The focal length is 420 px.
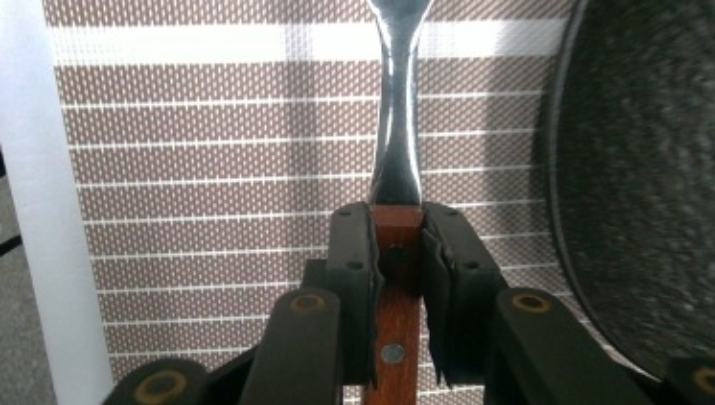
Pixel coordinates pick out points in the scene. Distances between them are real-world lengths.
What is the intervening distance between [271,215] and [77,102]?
0.070 meters

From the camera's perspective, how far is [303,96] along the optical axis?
137 mm

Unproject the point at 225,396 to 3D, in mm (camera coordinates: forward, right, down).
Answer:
(63, -20, 30)

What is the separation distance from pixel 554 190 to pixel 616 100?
0.117 ft

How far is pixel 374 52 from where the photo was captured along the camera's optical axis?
13.5 centimetres

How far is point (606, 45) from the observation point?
0.124m

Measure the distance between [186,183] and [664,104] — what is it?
16.1 centimetres

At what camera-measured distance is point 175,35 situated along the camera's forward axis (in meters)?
0.129

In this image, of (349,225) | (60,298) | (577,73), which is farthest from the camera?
(60,298)

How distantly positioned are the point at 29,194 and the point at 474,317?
14.7 cm

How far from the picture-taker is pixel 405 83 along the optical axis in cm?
9.1

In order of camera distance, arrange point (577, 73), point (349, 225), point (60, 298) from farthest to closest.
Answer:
point (60, 298), point (577, 73), point (349, 225)

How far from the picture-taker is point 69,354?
0.154m

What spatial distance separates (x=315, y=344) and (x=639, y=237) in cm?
13.6

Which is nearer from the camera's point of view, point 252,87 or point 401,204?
point 401,204

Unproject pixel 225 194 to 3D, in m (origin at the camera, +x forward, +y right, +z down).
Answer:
(0.143, -0.045, -0.003)

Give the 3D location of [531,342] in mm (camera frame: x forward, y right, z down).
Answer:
(60, 25, 20)

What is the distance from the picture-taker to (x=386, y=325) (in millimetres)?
94

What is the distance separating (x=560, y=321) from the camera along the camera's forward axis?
0.064 m

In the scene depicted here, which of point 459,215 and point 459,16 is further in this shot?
point 459,16

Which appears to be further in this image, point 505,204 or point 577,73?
point 505,204

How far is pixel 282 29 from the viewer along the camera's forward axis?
0.131m

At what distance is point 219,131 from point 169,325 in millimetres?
75
